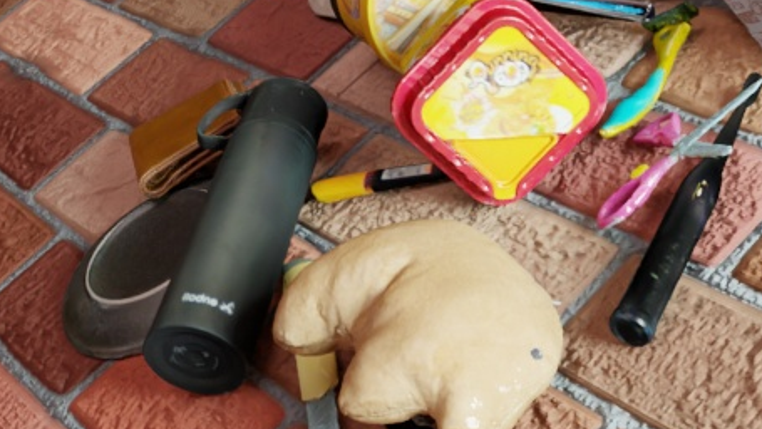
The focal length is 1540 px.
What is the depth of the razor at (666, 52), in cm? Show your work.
Edges: (679, 5), (618, 135)
True span parallel to the image plane ≈ 9.5 cm
Span in pixels = √((679 - 618)² + (135 - 5)²) = 144 px
Depth = focal length · true span / span in pixels = 1540 · 9.5 / 144 = 101.6 cm
